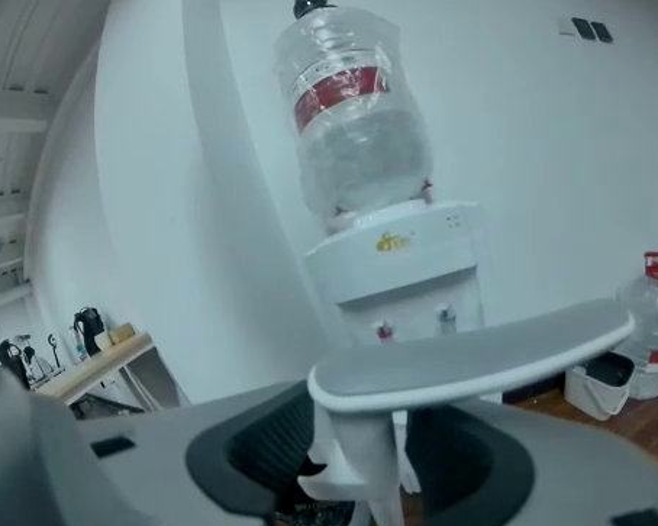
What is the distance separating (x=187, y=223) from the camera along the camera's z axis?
19.42 inches

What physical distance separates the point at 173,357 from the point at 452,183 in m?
1.042

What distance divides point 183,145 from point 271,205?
11.87 inches

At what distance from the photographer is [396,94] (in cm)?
32.9

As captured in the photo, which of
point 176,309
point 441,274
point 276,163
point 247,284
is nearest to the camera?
point 441,274

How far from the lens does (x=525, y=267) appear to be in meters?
0.524

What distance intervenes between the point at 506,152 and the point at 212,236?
816mm

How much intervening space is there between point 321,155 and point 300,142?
7.5 cm

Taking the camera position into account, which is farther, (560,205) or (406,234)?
(560,205)

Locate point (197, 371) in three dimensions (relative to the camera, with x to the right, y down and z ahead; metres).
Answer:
(-0.431, 0.340, 0.620)

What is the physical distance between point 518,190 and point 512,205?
0.049m

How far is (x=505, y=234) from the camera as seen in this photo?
0.527 meters

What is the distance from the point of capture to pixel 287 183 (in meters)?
0.669

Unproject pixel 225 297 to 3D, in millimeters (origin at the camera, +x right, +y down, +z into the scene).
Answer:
(-249, 81, 507)

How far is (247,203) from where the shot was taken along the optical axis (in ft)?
1.844

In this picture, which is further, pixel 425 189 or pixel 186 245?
pixel 186 245

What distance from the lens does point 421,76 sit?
1.636ft

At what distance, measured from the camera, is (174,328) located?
0.599 m

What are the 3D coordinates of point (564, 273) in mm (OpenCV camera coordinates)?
(773, 25, 481)

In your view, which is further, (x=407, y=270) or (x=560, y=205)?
(x=560, y=205)

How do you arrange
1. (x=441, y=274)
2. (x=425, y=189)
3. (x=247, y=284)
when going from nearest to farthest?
(x=441, y=274) → (x=425, y=189) → (x=247, y=284)

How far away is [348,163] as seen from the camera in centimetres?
38.1

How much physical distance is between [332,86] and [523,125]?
0.588 m
